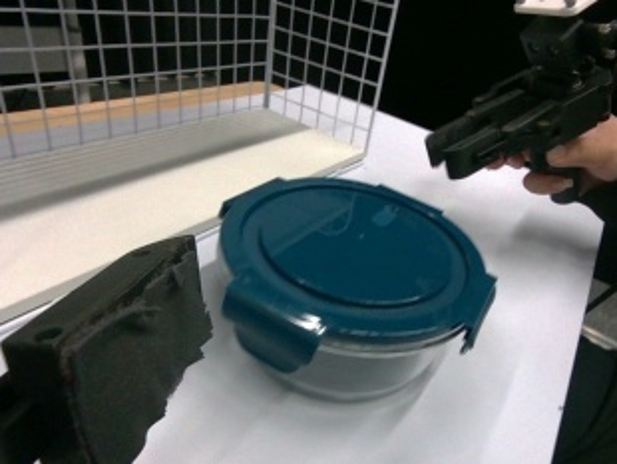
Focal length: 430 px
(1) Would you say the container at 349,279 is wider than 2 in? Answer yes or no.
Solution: yes
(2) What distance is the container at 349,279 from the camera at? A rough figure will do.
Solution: ~21 cm
